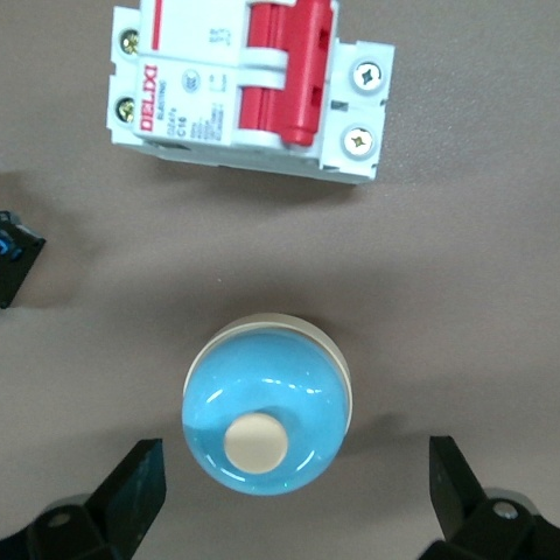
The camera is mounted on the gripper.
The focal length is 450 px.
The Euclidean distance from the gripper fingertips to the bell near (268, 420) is 2.8 centimetres.
